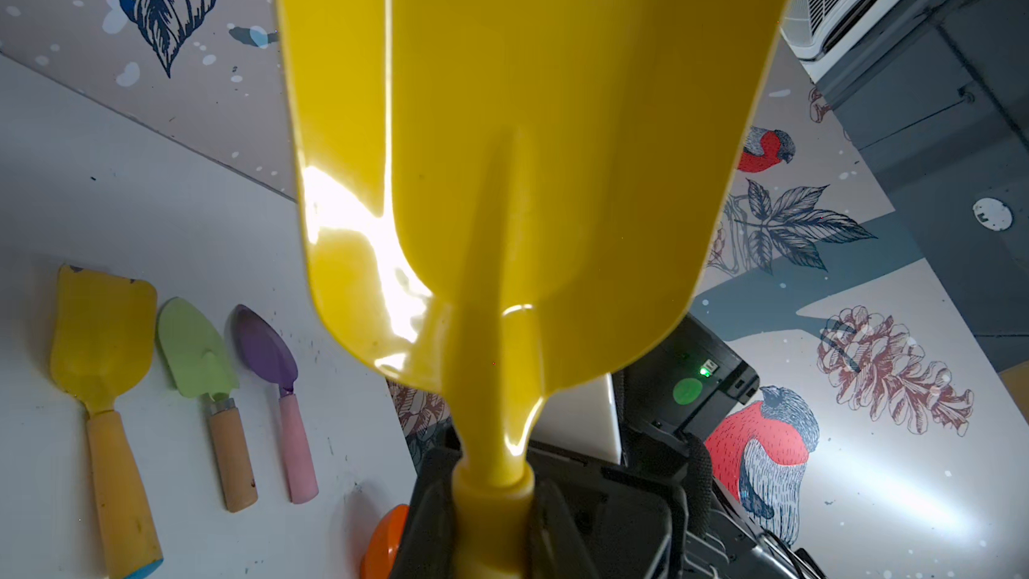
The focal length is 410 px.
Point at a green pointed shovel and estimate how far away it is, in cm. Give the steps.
Pixel: (197, 360)
Edge pixels: (172, 299), (256, 499)
Apparent size = √((256 − 172)² + (499 − 299)²) = 217 px
Real size ≈ 18.8 cm
Distance = focal length × real size ÷ apparent size = 410 × 18.8 ÷ 217 = 35.5 cm
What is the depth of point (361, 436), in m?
0.592
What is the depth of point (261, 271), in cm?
53.1
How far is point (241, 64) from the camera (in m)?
0.487
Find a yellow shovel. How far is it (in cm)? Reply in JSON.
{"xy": [103, 340], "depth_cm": 29.8}
